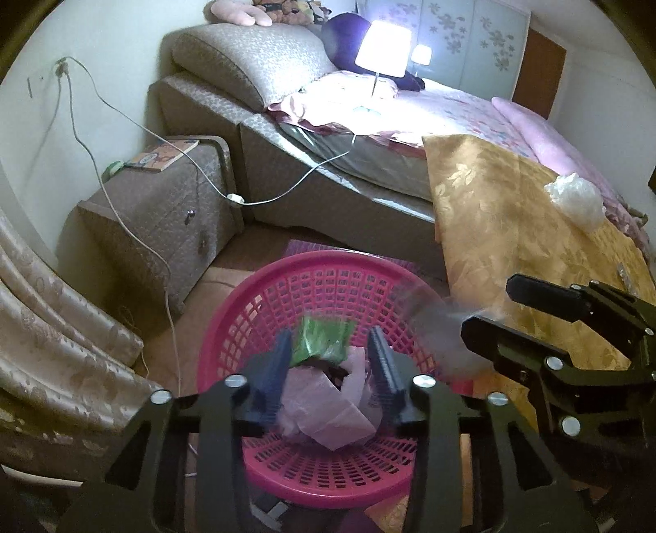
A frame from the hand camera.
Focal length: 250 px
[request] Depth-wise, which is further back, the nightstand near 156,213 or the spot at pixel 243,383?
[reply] I'd go with the nightstand near 156,213.
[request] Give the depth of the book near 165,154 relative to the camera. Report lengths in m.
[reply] Looks like 0.632 m.
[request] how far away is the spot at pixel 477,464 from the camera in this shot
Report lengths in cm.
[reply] 5.0 cm from the camera.
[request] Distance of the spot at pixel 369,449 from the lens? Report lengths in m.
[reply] Around 0.222 m.
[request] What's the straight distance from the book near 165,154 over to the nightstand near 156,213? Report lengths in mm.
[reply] roughly 250 mm
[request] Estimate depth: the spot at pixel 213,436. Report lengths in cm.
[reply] Estimated at 5.2 cm.
